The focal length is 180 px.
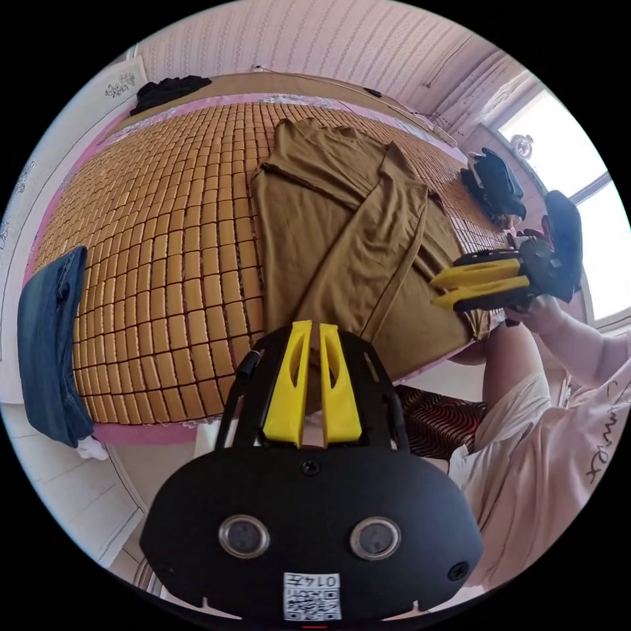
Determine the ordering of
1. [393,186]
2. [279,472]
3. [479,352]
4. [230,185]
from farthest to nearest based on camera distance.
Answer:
[479,352], [393,186], [230,185], [279,472]

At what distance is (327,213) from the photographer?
24.4 cm

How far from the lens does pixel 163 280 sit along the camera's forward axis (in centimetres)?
16.9

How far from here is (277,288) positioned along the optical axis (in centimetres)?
20.4

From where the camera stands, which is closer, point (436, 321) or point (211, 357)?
point (211, 357)

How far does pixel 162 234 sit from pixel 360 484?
0.304 m

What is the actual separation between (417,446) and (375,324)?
0.343 meters

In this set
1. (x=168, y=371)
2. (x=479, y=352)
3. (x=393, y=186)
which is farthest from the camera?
(x=479, y=352)

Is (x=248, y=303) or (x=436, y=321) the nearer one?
(x=248, y=303)

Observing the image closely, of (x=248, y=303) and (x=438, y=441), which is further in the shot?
(x=438, y=441)

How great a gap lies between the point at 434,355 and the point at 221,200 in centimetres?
38.5

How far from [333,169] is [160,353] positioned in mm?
392

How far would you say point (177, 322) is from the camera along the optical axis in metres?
0.168

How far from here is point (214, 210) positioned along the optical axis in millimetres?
201

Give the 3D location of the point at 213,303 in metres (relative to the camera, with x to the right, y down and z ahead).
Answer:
(-0.114, -0.020, 0.183)

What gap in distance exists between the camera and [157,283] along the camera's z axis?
0.546ft

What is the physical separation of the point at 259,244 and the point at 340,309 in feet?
0.420

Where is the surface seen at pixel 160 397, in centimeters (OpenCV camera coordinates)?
(-17.1, 8.2, 14.7)

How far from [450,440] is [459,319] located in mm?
266

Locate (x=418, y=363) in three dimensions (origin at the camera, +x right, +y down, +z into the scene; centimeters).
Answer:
(13.9, 5.8, 23.4)

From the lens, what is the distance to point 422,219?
30.4 cm

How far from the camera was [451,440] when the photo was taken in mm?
295

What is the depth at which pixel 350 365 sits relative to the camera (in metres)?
0.088
